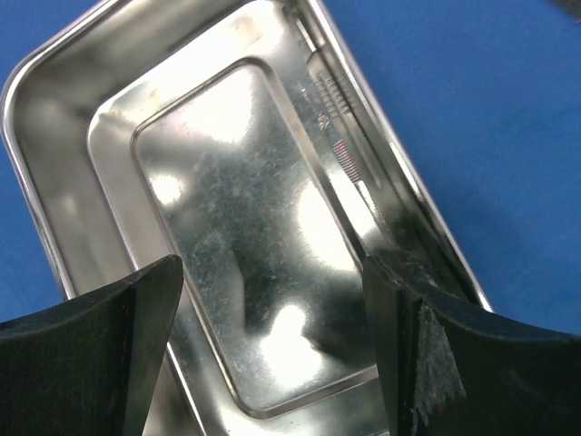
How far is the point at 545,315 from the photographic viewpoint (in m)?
0.146

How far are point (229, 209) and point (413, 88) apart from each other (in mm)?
107

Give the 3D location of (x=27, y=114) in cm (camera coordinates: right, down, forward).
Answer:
(-13.0, -5.2, 17.4)

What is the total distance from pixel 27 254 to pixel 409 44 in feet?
0.817

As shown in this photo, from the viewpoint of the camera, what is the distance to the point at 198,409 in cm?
18.9

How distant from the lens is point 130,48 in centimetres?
18.1

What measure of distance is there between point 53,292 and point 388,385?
8.03 inches

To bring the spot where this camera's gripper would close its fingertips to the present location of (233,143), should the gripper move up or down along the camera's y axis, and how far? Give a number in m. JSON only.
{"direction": "up", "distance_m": 0.058}

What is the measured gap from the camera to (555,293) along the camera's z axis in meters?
0.145

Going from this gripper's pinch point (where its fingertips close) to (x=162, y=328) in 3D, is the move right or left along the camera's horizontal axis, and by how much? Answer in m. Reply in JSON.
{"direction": "left", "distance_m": 0.037}

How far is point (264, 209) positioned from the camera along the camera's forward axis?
183 mm

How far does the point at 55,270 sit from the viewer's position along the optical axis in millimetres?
161

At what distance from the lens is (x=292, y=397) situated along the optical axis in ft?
0.577

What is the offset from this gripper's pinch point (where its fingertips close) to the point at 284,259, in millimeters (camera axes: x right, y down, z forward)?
(5, 2, 30)

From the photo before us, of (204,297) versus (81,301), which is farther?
(204,297)

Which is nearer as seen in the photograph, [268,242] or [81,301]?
[81,301]

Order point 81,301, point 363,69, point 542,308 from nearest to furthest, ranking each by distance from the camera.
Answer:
point 81,301 → point 542,308 → point 363,69

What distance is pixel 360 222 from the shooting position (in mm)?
170

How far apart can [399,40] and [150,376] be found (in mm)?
172

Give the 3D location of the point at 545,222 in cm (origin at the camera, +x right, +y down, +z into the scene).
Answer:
(10.6, 0.0, 14.7)

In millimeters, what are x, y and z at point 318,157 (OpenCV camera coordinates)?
(13, -31, 176)

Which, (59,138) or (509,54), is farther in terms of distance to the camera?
(59,138)

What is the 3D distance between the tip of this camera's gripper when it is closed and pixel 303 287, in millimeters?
35

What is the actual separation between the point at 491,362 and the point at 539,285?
0.377 feet

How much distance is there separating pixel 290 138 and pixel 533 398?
149mm

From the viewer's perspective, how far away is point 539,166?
148 millimetres

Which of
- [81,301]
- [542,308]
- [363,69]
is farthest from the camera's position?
[363,69]
